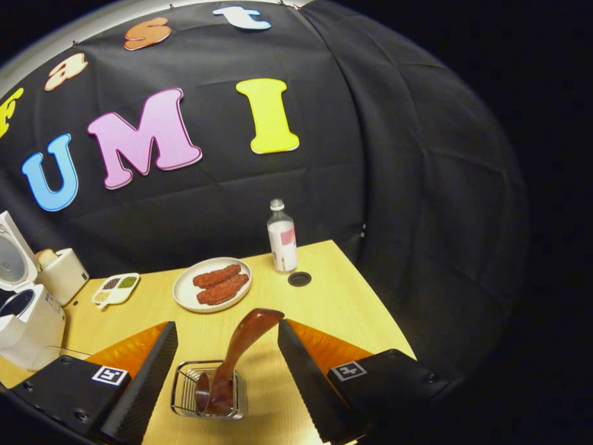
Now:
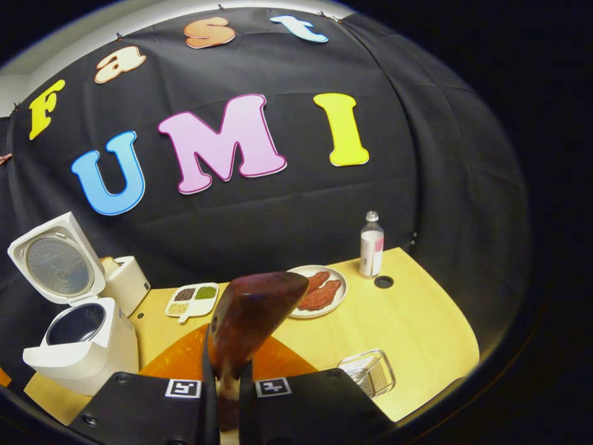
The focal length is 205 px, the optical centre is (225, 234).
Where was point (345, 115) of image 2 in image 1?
[271, 101]
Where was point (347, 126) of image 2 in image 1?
[273, 111]
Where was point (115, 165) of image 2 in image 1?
[55, 165]
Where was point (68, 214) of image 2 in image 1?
[5, 212]
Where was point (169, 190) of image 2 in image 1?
[99, 186]
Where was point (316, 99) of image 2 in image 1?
[239, 86]
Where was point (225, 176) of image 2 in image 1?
[144, 170]
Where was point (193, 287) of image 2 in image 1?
[119, 277]
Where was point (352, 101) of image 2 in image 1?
[282, 86]
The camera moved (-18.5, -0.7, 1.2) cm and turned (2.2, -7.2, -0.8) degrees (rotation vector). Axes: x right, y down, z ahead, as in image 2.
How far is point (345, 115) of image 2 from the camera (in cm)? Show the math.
Match in image 1: (271, 101)
Lens distortion: too large to triangulate
Depth ≈ 49.7 cm
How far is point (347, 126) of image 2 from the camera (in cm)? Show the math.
Match in image 1: (273, 111)
Lens distortion: too large to triangulate
Depth ≈ 51.1 cm
